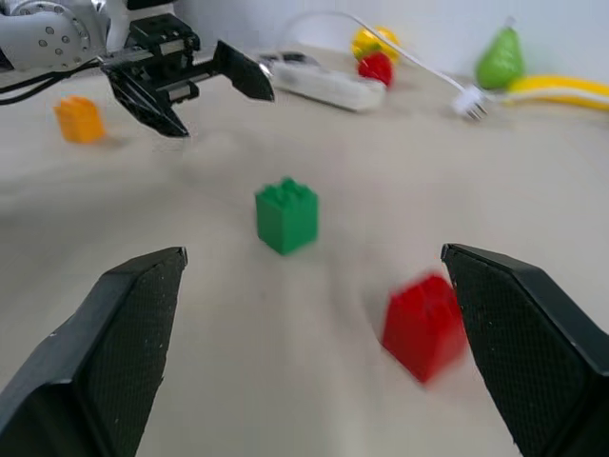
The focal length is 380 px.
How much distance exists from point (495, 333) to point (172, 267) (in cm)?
7.4

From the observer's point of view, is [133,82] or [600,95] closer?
[133,82]

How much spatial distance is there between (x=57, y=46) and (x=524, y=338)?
0.372 m

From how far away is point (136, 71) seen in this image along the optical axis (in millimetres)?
274

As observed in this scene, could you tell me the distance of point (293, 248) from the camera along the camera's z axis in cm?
26.4

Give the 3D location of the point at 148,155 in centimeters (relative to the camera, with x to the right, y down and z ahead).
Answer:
(-16.5, -8.0, 41.3)

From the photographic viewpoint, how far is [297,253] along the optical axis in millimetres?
267

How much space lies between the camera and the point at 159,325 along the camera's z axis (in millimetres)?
82

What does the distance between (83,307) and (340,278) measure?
19.2cm

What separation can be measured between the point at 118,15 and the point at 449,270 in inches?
11.94

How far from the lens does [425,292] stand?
17.7cm

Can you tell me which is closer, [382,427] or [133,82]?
[382,427]

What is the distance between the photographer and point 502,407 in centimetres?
7.4

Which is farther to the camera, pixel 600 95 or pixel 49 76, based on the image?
pixel 600 95

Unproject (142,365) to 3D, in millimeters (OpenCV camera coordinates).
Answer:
(-30, 26, 72)

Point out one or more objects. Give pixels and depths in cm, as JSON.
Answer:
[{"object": "orange cube", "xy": [81, 119], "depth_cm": 40.6}]

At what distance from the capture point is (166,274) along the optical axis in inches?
3.43

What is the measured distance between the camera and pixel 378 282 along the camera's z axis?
0.240 meters
